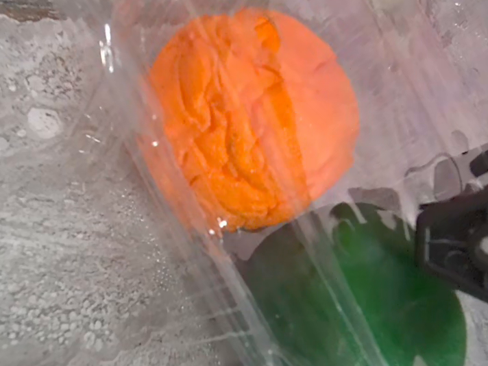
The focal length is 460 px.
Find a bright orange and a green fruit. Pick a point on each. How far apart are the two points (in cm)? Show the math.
Bright orange: pixel (251, 86), depth ~ 12.9 cm
Green fruit: pixel (430, 311), depth ~ 13.7 cm
Difference across the image ~ 8.1 cm
Depth difference = 13.7 - 12.9 = 0.8 cm
Straight-line distance = sqrt(difference across the image**2 + depth difference**2) = sqrt(8.1**2 + 0.8**2) = 8.1 cm
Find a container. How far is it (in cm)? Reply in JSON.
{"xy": [407, 3], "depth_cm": 34.7}
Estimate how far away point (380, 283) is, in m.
0.13
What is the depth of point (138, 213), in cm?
15.7
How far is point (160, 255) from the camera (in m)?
0.16
